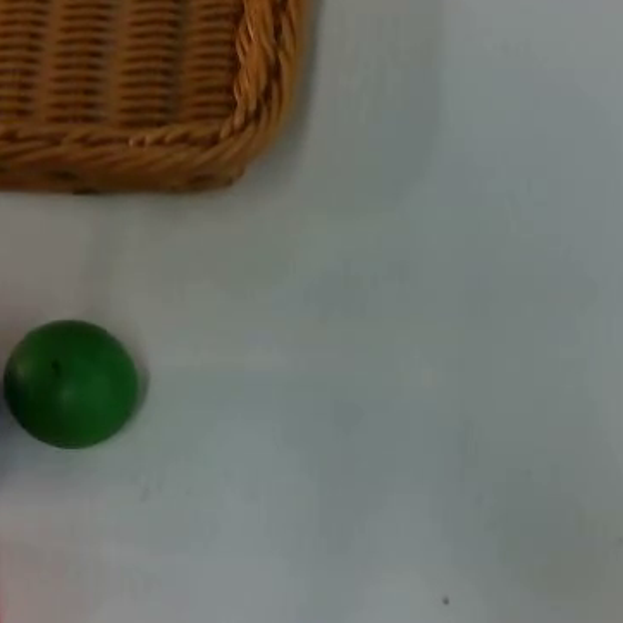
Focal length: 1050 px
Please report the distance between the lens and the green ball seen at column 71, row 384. Looking through the camera, the green ball seen at column 71, row 384 is about 0.349 m away.
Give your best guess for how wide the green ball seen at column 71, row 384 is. The real-world width of the green ball seen at column 71, row 384 is close to 0.043 m.
